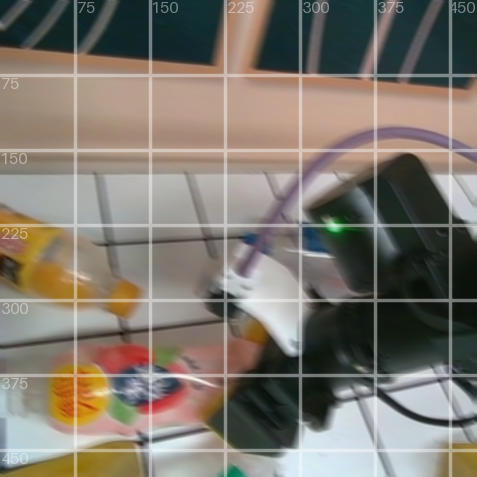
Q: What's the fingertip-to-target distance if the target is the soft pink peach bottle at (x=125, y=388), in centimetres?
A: 28.5
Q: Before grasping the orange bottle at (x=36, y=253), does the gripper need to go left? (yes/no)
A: yes
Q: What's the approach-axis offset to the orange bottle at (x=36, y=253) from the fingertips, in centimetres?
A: 29.8
